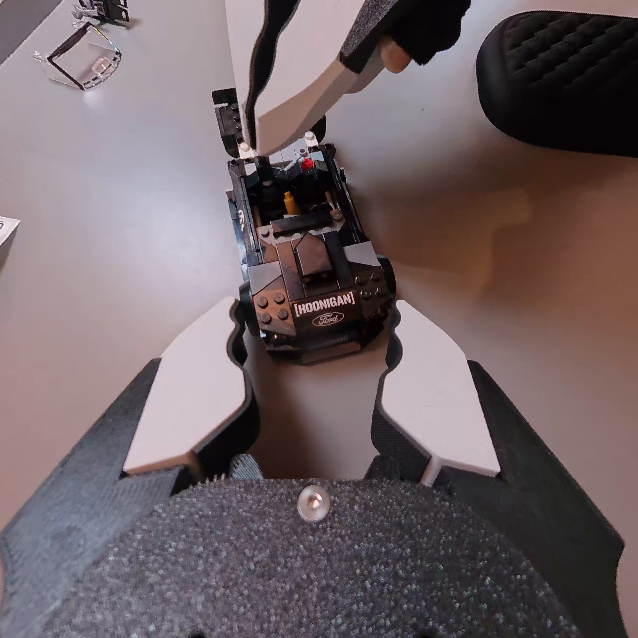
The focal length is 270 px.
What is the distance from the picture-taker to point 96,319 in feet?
0.490

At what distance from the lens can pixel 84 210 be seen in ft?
0.560

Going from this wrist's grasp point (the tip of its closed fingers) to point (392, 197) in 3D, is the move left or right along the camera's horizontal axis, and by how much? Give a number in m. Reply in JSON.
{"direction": "right", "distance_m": 0.050}

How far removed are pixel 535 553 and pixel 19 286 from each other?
0.799 ft

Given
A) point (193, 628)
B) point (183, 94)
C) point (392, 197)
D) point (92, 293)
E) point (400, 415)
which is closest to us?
point (193, 628)

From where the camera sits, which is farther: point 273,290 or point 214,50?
point 214,50

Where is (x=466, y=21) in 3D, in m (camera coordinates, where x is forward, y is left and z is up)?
(0.238, -0.131, 0.264)

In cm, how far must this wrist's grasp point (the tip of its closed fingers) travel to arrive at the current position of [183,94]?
20.0

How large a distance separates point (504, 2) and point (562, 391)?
34.9cm

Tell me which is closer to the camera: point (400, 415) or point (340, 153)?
point (400, 415)

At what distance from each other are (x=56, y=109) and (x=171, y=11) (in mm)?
137

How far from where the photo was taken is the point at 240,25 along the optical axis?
0.100 m

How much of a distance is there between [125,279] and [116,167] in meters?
0.086

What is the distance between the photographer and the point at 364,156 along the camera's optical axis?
0.189 m

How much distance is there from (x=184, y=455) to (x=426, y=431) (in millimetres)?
57

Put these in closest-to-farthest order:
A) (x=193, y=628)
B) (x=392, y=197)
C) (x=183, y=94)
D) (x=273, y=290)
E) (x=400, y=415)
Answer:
1. (x=193, y=628)
2. (x=400, y=415)
3. (x=273, y=290)
4. (x=392, y=197)
5. (x=183, y=94)

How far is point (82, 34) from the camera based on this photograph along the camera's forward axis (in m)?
0.200

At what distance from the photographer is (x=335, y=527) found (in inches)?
1.81

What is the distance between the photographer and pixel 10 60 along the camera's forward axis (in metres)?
0.210

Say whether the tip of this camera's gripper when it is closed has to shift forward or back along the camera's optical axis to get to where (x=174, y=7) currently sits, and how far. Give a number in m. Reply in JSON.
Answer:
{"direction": "forward", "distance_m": 0.092}

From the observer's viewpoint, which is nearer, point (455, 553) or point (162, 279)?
point (455, 553)

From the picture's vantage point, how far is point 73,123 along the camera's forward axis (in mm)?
192

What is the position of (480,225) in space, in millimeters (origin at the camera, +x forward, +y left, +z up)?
(174, -105, 60)

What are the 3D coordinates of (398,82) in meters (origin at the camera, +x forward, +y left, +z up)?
(0.213, -0.063, 0.188)

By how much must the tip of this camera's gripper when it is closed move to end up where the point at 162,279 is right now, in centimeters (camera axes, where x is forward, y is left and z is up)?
(1.4, 9.1, 1.4)

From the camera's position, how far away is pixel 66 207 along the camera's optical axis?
0.561 ft

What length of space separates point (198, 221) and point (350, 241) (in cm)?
10.0
